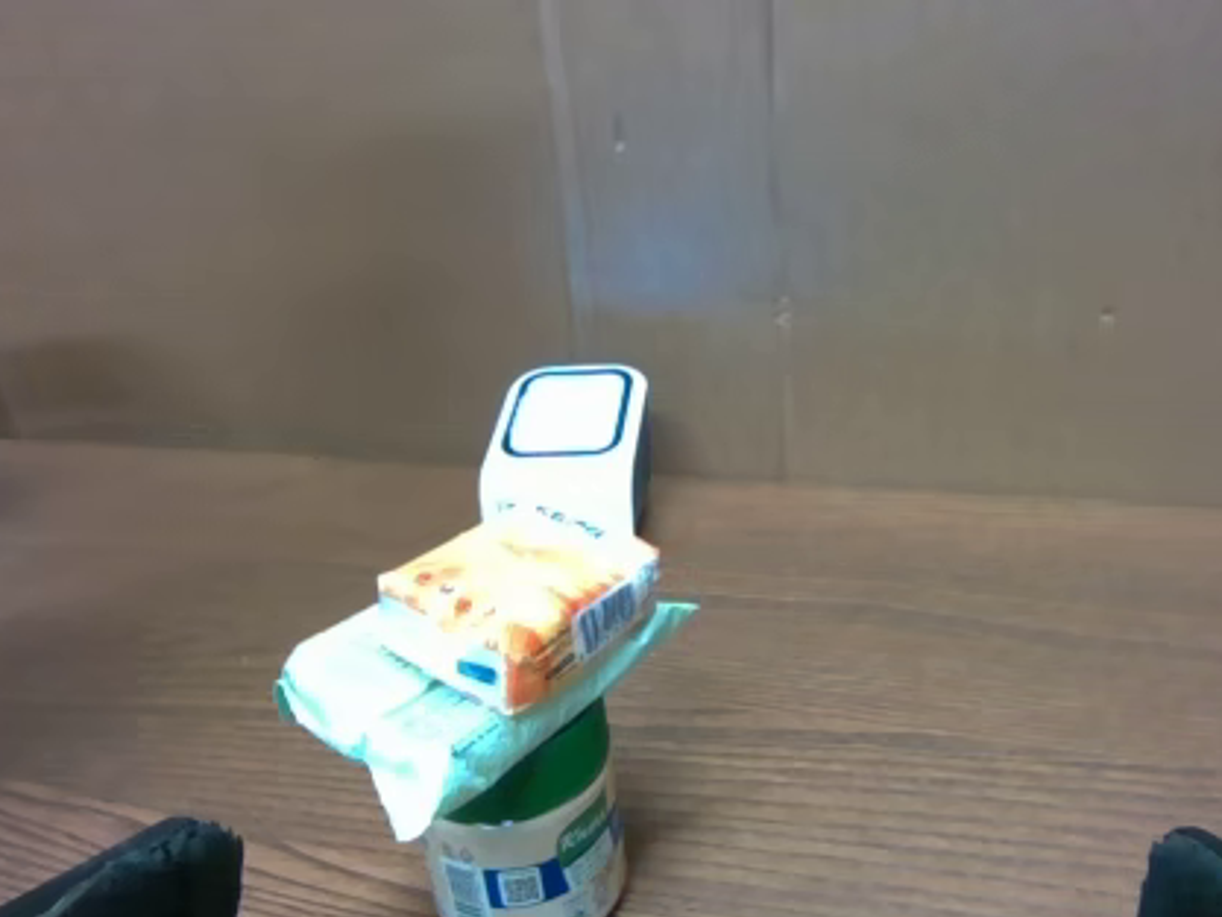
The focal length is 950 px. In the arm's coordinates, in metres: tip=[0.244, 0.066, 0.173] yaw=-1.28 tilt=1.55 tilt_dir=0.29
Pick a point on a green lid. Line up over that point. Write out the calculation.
Green lid: at (561, 766)
Spot straight below the gripper: below the image
Offset right in the image: about -0.048 m
Offset up in the image: about 0.157 m
Image right, in the arm's axes = (cos(yaw), sin(yaw)) = (cos(-1.28), sin(-1.28)) = (0.287, -0.958)
Image up, in the arm's axes = (-sin(yaw), cos(yaw)) = (0.958, 0.287)
Move = offset right * image right + offset up * image up = -0.048 * (0.287, -0.958) + 0.157 * (0.958, 0.287) = (0.137, 0.091) m
New position = tip + move = (0.244, 0.066) + (0.137, 0.091) = (0.381, 0.157) m
Length of the move = sqrt(0.137^2 + 0.091^2) = 0.164 m
Already lined up (within 0.02 m)? 0.164 >= 0.02, so no
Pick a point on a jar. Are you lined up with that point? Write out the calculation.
Jar: at (528, 868)
Spot straight below the gripper: below the image
Offset right in the image: about -0.061 m
Offset up in the image: about 0.147 m
Image right, in the arm's axes = (cos(yaw), sin(yaw)) = (cos(-1.28), sin(-1.28)) = (0.287, -0.958)
Image up, in the arm's axes = (-sin(yaw), cos(yaw)) = (0.958, 0.287)
Move = offset right * image right + offset up * image up = -0.061 * (0.287, -0.958) + 0.147 * (0.958, 0.287) = (0.123, 0.101) m
New position = tip + move = (0.244, 0.066) + (0.123, 0.101) = (0.367, 0.167) m
Length of the move = sqrt(0.123^2 + 0.101^2) = 0.159 m
Lined up (within 0.02 m)? 0.159 >= 0.02, so no
